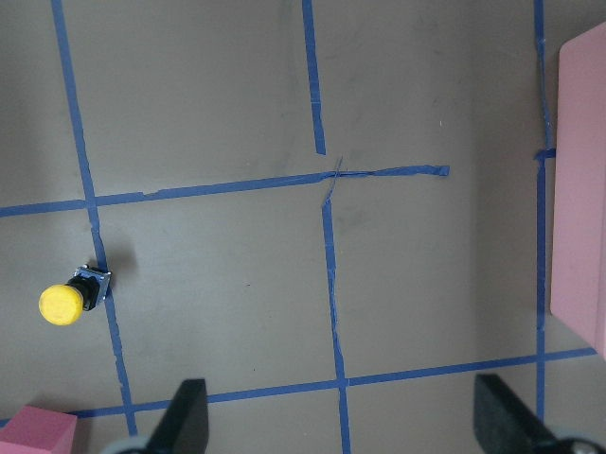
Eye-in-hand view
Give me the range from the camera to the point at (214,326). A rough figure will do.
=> 48 cm from the camera.
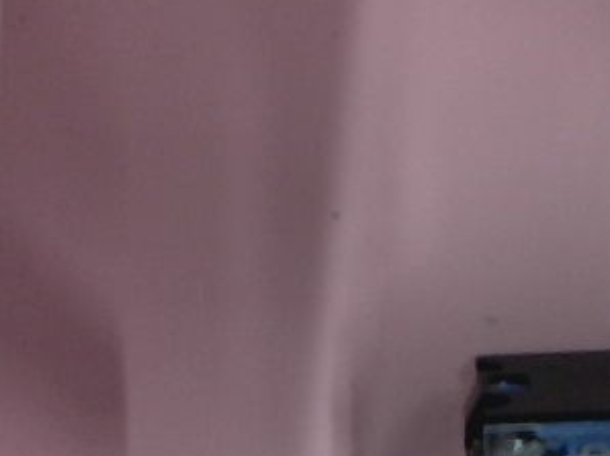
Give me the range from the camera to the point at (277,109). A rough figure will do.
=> 16 cm from the camera.
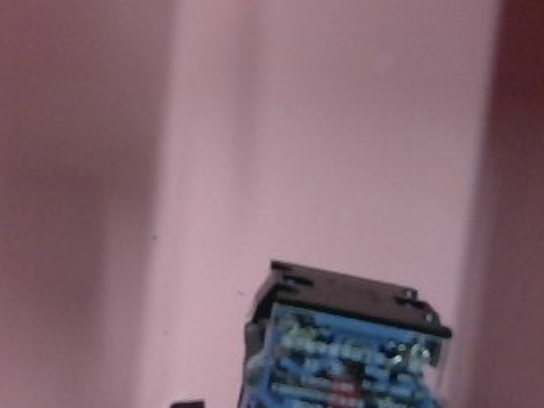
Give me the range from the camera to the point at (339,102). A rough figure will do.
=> 22 cm from the camera.
